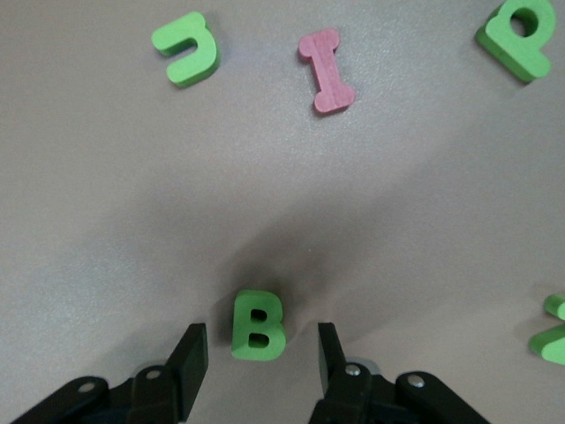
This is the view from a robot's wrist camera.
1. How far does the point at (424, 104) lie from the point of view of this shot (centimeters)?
About 14.9 centimeters.
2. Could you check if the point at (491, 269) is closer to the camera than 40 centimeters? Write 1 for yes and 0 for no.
1
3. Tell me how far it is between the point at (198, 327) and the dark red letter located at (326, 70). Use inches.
About 4.9 inches.
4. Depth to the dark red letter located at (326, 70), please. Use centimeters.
About 14.2 centimeters.
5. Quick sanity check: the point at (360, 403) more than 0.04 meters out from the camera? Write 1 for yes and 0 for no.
1
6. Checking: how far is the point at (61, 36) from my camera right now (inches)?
About 5.8 inches.
